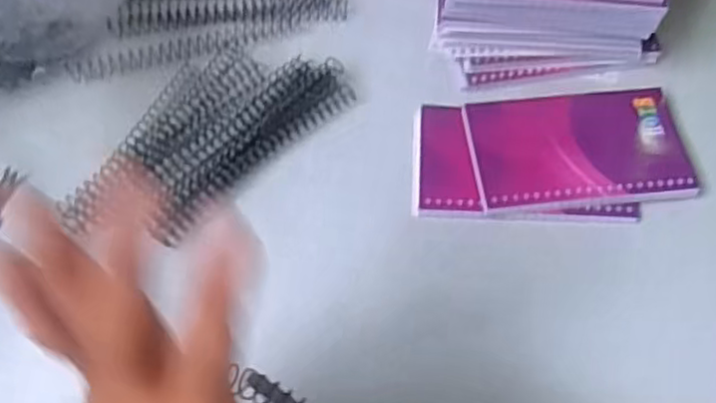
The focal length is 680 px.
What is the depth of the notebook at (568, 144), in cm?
41.8
